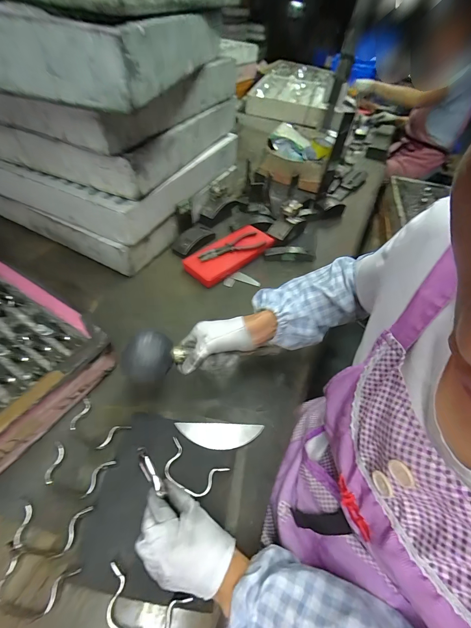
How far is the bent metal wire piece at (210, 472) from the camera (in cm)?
40.3
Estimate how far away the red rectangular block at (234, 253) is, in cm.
73.3
